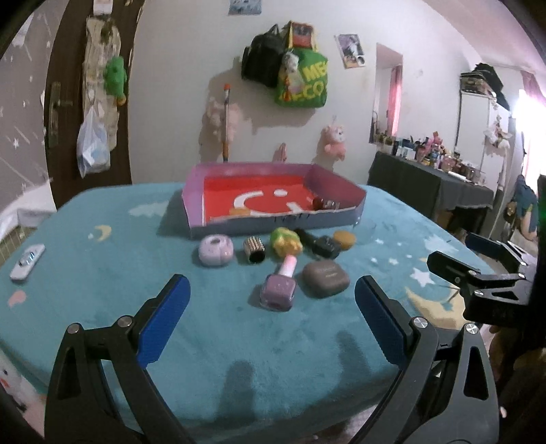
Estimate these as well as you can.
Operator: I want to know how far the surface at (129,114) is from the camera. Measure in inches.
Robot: The surface at (129,114) sits about 40.7 in away.
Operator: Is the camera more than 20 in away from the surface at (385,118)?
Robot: Yes
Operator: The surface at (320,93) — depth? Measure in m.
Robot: 1.084 m from the camera.
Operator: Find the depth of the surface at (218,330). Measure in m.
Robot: The camera is 0.171 m from the surface at (218,330).
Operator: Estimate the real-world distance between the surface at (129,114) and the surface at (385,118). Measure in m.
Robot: Somewhere around 1.884 m.
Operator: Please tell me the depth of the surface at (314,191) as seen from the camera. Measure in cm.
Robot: Roughly 53.4 cm.
